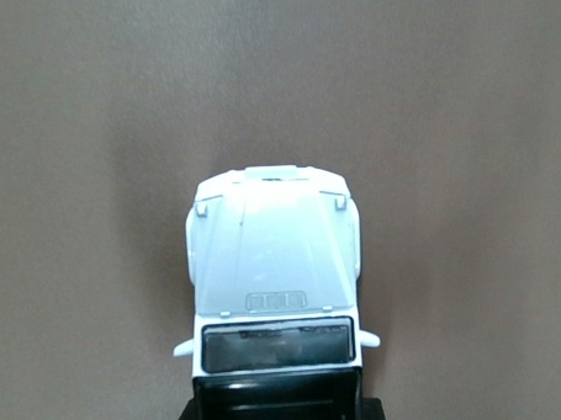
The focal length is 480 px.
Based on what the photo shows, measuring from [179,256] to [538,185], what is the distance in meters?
0.126

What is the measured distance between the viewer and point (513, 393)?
0.167 metres

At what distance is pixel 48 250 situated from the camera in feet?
0.536

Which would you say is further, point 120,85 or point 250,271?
point 120,85

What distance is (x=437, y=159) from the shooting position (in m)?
0.160

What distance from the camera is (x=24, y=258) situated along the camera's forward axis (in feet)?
0.536

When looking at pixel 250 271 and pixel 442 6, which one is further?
pixel 442 6

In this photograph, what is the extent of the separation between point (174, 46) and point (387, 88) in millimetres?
70

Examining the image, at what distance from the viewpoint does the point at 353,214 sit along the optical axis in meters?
0.143

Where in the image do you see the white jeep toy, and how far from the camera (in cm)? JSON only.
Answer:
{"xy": [273, 281], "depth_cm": 13.0}

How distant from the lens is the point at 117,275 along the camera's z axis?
0.164m

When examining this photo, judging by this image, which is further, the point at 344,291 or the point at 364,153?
the point at 364,153

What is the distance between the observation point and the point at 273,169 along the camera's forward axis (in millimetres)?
141

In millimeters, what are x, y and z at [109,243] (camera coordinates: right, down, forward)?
(-57, 11, 163)

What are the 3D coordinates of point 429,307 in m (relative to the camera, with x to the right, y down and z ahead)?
(0.053, 0.035, 0.164)

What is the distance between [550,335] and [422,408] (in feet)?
0.178

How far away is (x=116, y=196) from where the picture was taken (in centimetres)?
16.2

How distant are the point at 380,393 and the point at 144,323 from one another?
0.087 m
